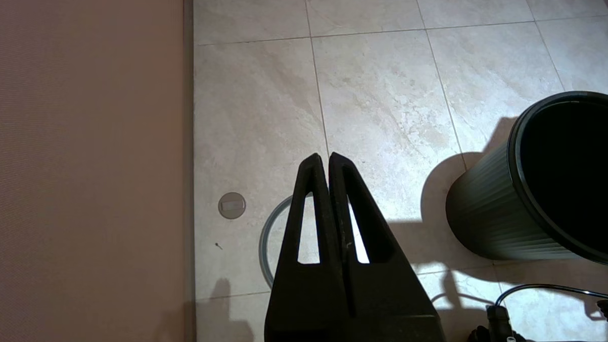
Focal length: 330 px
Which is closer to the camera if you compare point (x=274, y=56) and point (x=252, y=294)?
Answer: point (x=252, y=294)
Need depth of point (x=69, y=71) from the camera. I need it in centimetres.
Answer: 33.4
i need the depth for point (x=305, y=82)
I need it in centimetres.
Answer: 82.5
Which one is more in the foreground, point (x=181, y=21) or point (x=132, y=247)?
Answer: point (x=132, y=247)
